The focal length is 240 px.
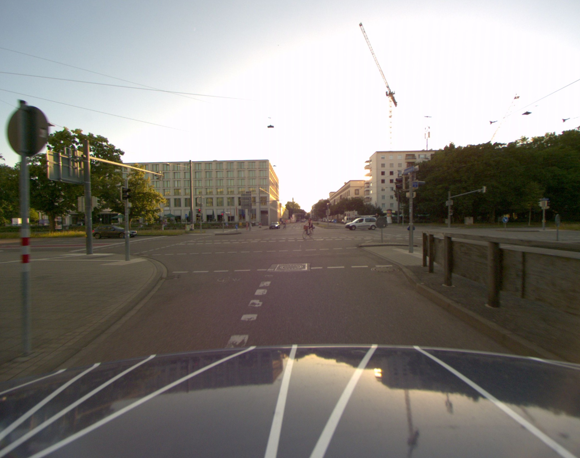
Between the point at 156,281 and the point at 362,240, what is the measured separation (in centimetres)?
1295

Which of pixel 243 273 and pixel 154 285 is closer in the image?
pixel 154 285

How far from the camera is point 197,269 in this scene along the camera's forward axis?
896 cm

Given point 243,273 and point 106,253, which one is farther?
point 106,253

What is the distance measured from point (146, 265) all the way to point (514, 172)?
2161 inches

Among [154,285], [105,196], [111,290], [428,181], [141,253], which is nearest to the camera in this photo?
[111,290]

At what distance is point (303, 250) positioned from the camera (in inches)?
495

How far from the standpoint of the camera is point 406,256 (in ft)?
30.9

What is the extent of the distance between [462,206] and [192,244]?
150ft

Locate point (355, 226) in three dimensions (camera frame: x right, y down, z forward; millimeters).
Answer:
(9161, -353, 32620)

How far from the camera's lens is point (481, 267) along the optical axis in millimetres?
3712

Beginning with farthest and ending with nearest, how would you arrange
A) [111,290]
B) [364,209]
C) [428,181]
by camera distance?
[364,209] > [428,181] > [111,290]

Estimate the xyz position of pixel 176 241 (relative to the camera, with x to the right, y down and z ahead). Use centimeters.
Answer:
(-1020, 112, 2156)

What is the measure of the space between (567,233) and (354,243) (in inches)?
929

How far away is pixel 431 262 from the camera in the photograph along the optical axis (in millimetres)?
5833

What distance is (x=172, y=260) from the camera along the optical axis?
1123 centimetres

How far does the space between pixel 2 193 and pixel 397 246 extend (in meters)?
67.4

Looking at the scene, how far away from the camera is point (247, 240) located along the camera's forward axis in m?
20.6

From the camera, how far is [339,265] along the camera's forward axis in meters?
8.09

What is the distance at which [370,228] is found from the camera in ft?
107

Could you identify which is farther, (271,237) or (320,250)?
(271,237)

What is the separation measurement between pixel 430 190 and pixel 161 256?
156 ft

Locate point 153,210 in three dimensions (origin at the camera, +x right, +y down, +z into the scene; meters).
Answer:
(-22.45, -2.97, 39.44)
